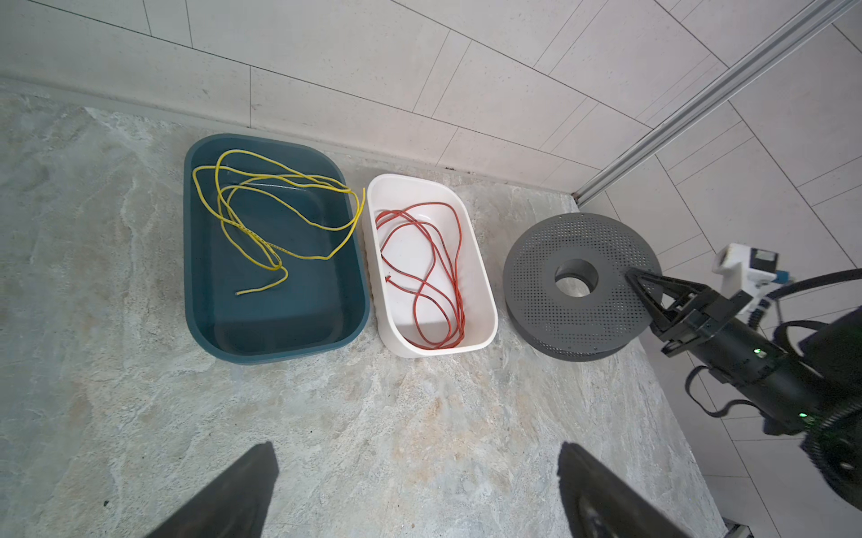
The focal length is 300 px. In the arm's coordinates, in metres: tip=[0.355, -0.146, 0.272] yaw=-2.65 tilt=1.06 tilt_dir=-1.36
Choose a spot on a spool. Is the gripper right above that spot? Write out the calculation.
Spool: pixel (531, 284)
Where the gripper would land: (295, 470)
Gap right in the picture ≈ 0.276 m
Gap up in the picture ≈ 0.219 m
Picture right, in the arm's axes = (cos(yaw), sin(yaw)) = (cos(-2.65), sin(-2.65)) = (-0.882, -0.472)
Picture up, in the arm's axes = (-sin(yaw), cos(yaw)) = (0.472, -0.882)
Move = gap right × picture right + gap up × picture up = 0.276 × (-0.882, -0.472) + 0.219 × (0.472, -0.882) = (-0.140, -0.323) m
Goal = tip + move = (0.355, -0.146) + (-0.140, -0.323) = (0.215, -0.469) m
Distance to move = √((-0.140)² + (-0.323)²) = 0.352 m
Lined up (within 0.02 m)? 0.352 ≥ 0.02, so no
